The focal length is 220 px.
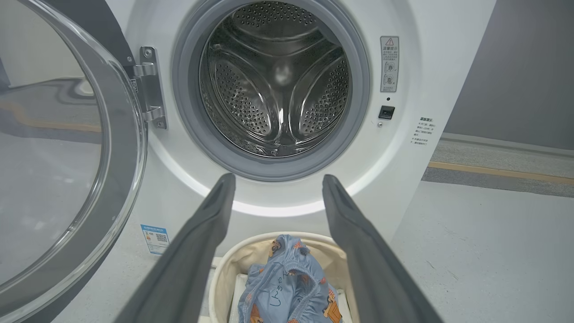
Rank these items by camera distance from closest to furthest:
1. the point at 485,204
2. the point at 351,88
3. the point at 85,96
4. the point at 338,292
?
the point at 85,96 → the point at 351,88 → the point at 338,292 → the point at 485,204

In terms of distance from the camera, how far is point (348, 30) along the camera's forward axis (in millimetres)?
319

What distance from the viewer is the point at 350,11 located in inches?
12.16

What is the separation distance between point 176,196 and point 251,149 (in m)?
0.198

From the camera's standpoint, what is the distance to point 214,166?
1.518ft

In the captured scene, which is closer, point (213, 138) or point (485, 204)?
point (213, 138)

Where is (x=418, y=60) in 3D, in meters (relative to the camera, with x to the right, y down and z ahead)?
(0.194, -0.142, 0.320)

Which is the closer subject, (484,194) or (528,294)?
(528,294)

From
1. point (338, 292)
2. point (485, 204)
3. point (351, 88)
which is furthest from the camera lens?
point (485, 204)

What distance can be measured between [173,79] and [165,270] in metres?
0.386

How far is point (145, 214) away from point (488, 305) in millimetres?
954

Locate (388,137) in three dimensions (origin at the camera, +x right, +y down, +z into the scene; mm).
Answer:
(182, -35, 395)

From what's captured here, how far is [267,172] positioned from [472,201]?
1.103m

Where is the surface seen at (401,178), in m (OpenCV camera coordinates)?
(0.217, 0.040, 0.416)

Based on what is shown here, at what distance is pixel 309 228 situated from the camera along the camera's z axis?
1.637 ft

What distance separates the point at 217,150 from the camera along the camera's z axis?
454mm

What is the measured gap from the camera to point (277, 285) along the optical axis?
1.217ft

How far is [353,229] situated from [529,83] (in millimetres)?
1715

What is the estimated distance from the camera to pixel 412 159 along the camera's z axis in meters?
0.395

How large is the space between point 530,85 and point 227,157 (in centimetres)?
164.3

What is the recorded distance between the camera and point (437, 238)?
0.809 meters

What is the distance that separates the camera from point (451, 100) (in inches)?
13.42
